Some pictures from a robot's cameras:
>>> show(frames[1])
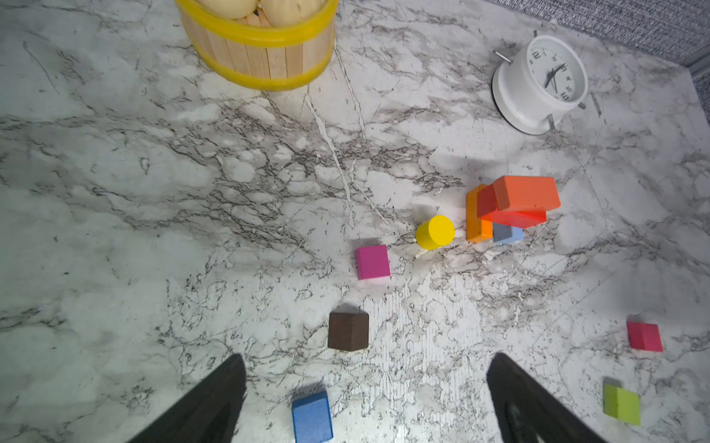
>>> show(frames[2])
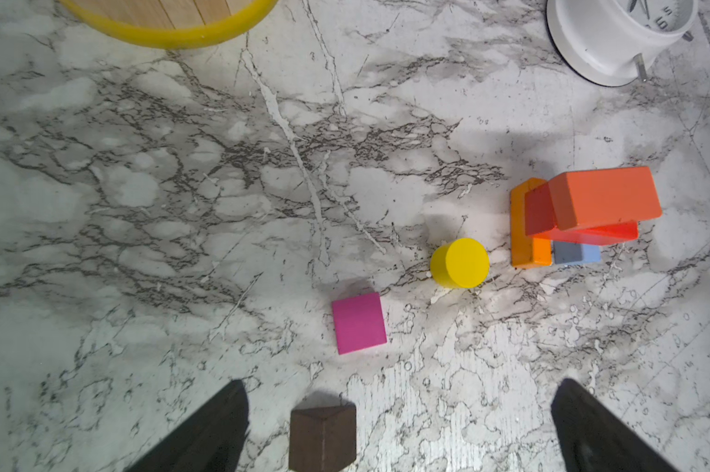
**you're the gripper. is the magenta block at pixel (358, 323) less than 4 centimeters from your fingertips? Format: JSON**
{"result": false}

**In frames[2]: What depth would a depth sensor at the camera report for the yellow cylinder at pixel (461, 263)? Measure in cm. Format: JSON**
{"result_cm": 19.6}

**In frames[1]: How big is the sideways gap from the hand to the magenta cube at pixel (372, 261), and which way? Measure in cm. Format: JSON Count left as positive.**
{"left_cm": -1.0}

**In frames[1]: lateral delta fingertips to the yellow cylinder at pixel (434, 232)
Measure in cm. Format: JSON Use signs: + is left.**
{"left_cm": -7.3}

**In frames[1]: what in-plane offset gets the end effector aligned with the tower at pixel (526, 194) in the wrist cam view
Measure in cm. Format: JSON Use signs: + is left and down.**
{"left_cm": -15.4, "down_cm": -0.9}

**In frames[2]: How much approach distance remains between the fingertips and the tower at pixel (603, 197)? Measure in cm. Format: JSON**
{"result_cm": 9.8}

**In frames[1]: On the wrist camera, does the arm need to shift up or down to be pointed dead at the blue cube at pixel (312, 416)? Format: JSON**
{"result": "down"}

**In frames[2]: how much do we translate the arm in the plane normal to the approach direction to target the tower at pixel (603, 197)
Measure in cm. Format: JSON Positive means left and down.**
{"left_cm": -11.5, "down_cm": -2.1}

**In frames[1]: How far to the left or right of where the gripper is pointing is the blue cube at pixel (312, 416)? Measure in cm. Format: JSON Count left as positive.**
{"left_cm": 4.3}

